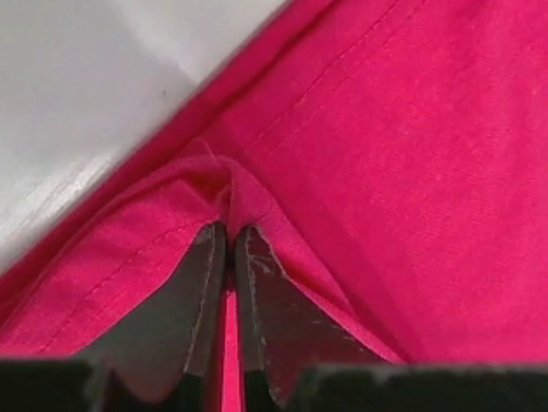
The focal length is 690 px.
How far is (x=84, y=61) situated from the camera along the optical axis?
0.508 ft

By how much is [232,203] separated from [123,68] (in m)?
0.04

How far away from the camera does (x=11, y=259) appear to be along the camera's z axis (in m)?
0.17

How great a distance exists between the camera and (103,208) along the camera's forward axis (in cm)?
16.9

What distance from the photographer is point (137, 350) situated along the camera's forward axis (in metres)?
0.08

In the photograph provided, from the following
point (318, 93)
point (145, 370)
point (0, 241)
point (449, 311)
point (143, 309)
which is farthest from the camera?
point (449, 311)

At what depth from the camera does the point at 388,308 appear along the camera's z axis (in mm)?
232

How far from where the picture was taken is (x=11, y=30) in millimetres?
145

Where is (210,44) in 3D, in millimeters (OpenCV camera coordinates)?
(-16, -40, 166)

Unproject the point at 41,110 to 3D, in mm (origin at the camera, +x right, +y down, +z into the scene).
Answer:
(-54, -22, 155)

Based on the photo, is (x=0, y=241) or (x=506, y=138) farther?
(x=506, y=138)

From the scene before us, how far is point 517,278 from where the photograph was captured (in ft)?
0.83

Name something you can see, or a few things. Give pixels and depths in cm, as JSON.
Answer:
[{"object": "cloth", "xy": [513, 81], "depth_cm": 21.4}]

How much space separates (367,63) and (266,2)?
36mm

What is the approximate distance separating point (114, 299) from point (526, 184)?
0.467 ft

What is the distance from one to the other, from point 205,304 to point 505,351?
7.92 inches

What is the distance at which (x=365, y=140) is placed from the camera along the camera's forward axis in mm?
199

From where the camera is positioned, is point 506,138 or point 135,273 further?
point 506,138
